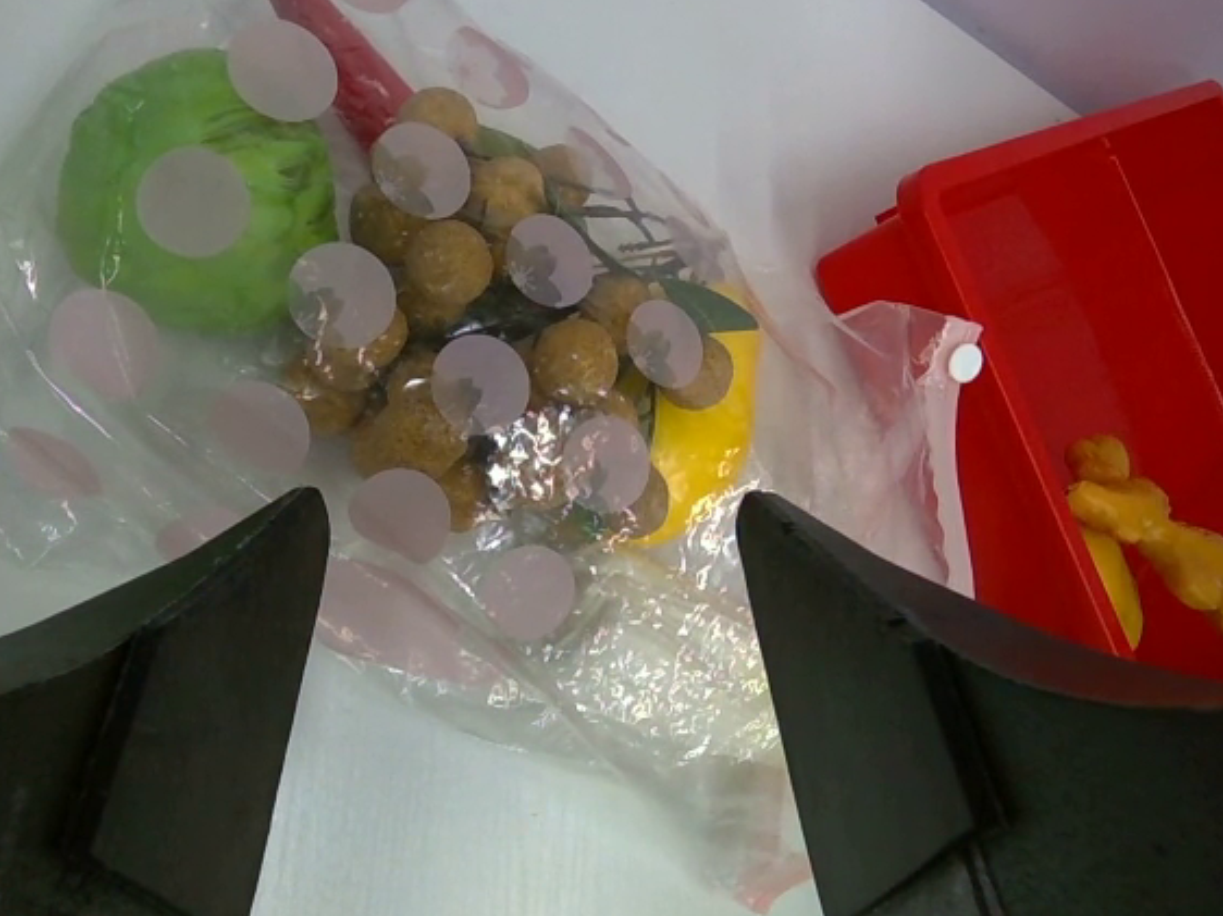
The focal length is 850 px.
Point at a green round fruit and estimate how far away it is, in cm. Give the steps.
Location: (181, 101)
Opposite edges: (79, 116), (295, 258)
Size in the image = √((295 - 79)² + (258 - 116)²) = 258 px
Actual size ≈ 6.7 cm
Depth = focal length × actual size / size in the image = 850 × 6.7 / 258 = 22.1 cm
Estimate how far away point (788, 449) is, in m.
0.386
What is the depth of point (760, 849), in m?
0.324
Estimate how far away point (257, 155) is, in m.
0.205
